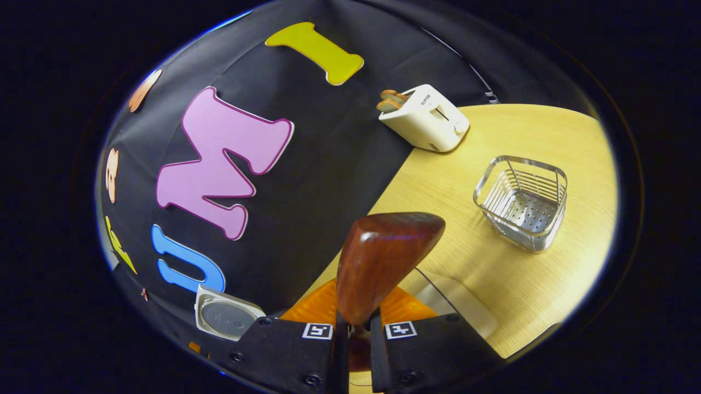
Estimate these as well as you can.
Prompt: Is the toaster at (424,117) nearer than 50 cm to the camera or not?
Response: yes

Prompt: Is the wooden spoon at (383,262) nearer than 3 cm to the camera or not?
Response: no

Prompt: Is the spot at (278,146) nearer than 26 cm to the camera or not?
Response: no

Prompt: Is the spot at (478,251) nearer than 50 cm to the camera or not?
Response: yes

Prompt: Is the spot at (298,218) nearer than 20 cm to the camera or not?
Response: no

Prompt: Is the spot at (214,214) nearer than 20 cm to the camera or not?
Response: no

